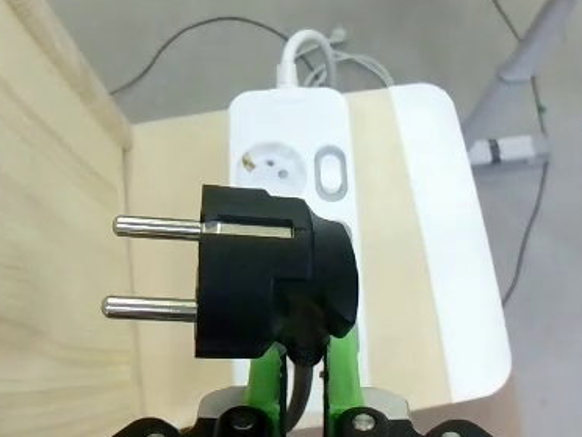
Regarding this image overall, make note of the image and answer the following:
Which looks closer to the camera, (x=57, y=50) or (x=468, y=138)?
(x=57, y=50)

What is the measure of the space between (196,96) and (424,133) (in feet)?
3.747

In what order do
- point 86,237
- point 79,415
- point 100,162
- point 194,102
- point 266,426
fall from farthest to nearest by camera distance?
point 194,102 → point 100,162 → point 86,237 → point 79,415 → point 266,426

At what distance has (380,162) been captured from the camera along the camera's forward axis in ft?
1.117

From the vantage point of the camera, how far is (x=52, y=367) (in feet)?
0.637

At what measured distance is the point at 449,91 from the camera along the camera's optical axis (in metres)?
1.403

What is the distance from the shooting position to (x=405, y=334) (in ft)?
1.031

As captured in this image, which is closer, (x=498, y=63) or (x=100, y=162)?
(x=100, y=162)

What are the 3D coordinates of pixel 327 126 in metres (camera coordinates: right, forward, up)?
(0.020, 0.305, 0.050)

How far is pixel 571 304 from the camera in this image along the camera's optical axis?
1254 millimetres

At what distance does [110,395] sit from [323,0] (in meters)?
1.414

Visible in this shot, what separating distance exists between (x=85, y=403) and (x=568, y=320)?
128.5cm

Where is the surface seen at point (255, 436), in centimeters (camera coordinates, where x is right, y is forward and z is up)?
(-0.6, 10.0, -4.1)

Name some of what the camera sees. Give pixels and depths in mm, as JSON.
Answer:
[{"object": "white multi-socket power strip", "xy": [312, 149], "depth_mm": 303}]

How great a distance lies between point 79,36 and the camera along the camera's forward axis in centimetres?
147.7

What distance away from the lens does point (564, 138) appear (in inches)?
53.57

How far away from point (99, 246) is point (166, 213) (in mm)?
65

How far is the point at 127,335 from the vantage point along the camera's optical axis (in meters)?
0.300
